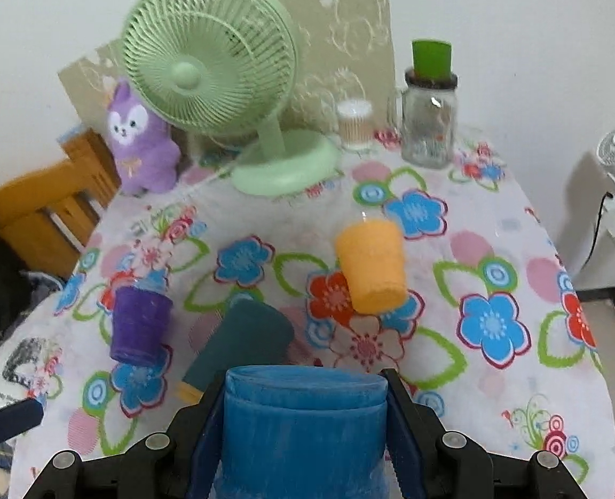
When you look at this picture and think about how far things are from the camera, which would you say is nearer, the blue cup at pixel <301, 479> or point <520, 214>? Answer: the blue cup at pixel <301, 479>
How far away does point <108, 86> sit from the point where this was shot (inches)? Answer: 19.1 inches
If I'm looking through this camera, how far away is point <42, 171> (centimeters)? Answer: 56.7 centimeters
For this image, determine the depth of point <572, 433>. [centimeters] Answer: 19.1 centimeters
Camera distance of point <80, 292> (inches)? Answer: 16.5 inches
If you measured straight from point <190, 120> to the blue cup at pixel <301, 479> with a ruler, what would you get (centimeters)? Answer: 39.0 centimeters
